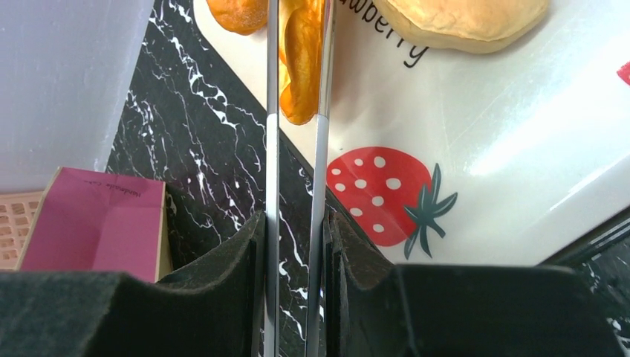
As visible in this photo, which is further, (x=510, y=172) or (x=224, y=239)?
(x=224, y=239)

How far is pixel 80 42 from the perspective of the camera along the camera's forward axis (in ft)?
1.31

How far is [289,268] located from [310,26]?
0.626 ft

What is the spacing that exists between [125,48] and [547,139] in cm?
48.5

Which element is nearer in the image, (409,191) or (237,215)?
(409,191)

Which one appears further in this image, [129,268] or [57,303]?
[129,268]

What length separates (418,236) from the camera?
19.5 cm

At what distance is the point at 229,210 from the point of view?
0.32 metres

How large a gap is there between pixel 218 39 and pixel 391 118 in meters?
0.18

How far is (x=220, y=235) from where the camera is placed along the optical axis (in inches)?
13.36

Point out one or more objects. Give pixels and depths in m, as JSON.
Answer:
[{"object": "white strawberry-print tray", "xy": [505, 149], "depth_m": 0.160}, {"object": "pale round bun", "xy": [460, 18], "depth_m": 0.140}]

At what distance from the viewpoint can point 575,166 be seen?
14.3 cm

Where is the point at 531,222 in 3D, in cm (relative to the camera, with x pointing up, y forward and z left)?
(-1.9, 15.5, -10.5)

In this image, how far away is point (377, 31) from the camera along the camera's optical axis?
199 millimetres

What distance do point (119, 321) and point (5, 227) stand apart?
623 millimetres

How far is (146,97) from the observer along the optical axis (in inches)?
16.58

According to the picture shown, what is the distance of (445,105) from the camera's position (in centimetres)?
17.7

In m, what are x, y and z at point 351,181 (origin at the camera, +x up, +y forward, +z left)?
(0.000, 0.220, -0.024)
